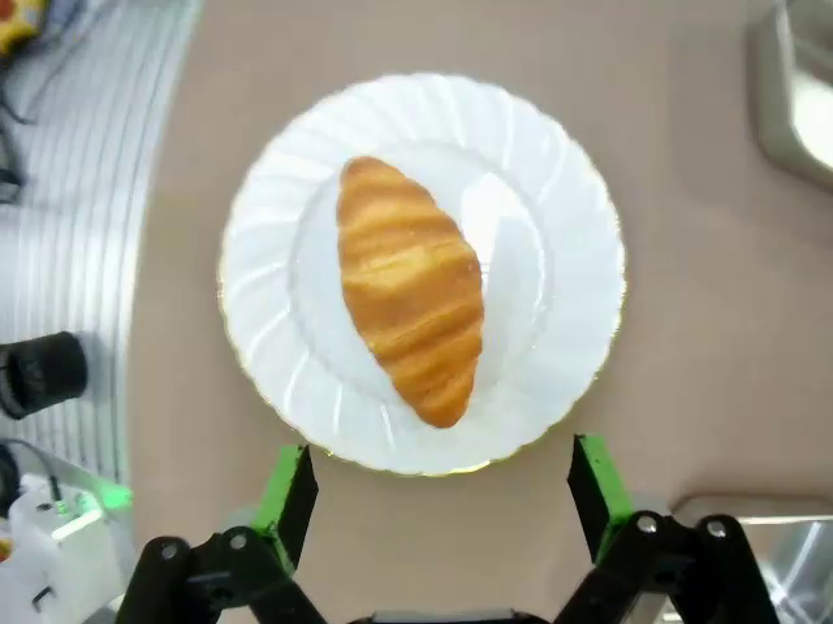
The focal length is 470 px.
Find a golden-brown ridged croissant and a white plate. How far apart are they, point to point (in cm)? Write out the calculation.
Golden-brown ridged croissant: at (409, 265), depth ≈ 21.2 cm
White plate: at (525, 194), depth ≈ 24.0 cm
Offset across the image ≈ 7.5 cm
Depth offset = 24.0 − 21.2 = 2.8 cm
Straight-line distance = √(offset across the image² + depth offset²) = √(7.5² + 2.8²) = 8.0 cm
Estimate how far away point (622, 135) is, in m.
0.238
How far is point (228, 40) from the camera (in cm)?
25.5
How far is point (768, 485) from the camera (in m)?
0.252
